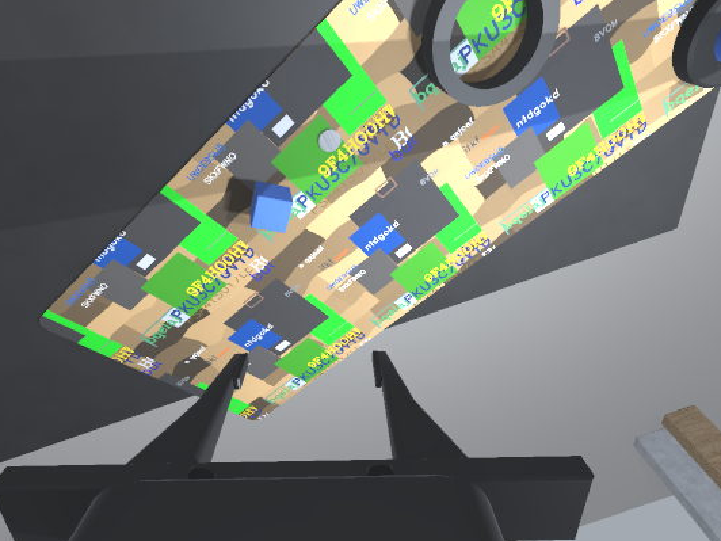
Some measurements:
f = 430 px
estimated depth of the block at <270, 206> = 369 millimetres
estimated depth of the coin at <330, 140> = 379 millimetres
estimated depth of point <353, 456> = 2281 millimetres
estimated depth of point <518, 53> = 374 millimetres
